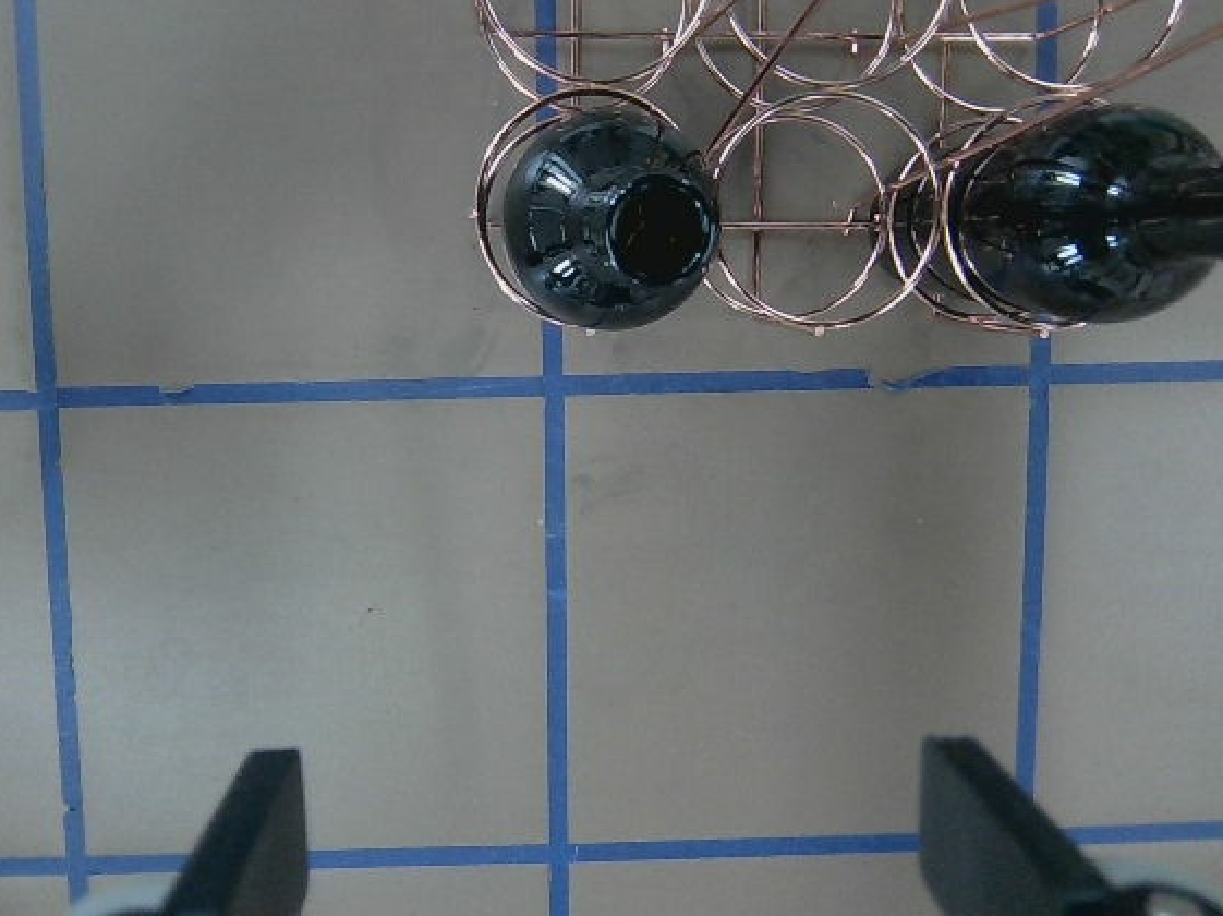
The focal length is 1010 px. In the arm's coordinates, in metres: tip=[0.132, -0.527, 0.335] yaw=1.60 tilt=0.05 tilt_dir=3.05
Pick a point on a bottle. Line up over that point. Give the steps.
Bottle: pixel (609, 208)
Where the gripper would land: (554, 484)
Error right in the image ≈ 0.008 m
Error up in the image ≈ 0.098 m
Image right, in the arm's axes = (cos(yaw), sin(yaw)) = (cos(1.60), sin(1.60)) = (-0.029, 1.000)
Image up, in the arm's axes = (-sin(yaw), cos(yaw)) = (-1.000, -0.029)
Move = error right × image right + error up × image up = 0.008 × (-0.029, 1.000) + 0.098 × (-1.000, -0.029) = (-0.098, 0.005) m
Target = tip + move = (0.132, -0.527) + (-0.098, 0.005) = (0.034, -0.522) m
Distance to move = √((-0.098)² + 0.005²) = 0.098 m
Lined up before moving (within 0.02 m)? 0.098 ≥ 0.02, so no
